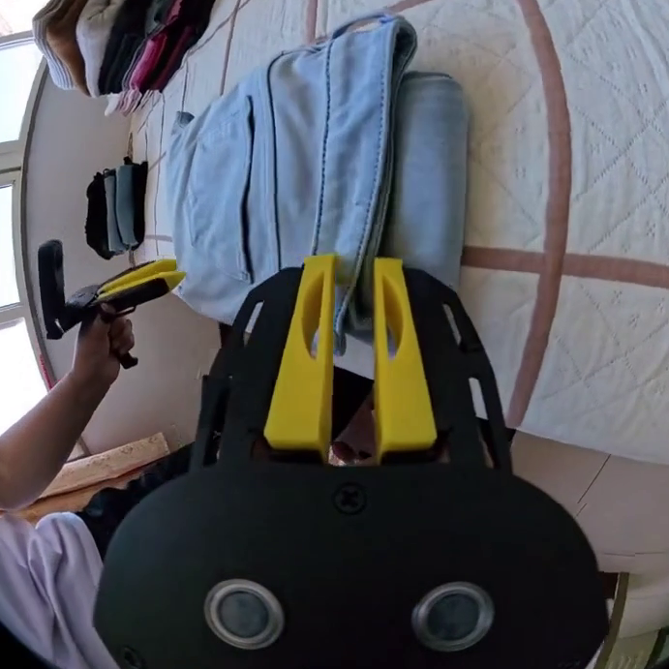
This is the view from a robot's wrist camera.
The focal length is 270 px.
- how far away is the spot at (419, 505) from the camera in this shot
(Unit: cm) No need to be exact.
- 5 centimetres
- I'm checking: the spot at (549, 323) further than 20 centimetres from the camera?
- no
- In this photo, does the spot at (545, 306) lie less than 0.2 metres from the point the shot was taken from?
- yes
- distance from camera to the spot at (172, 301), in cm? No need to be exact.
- 137 centimetres
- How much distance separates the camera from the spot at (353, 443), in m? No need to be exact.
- 0.65 metres
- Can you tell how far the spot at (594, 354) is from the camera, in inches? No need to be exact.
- 4 inches
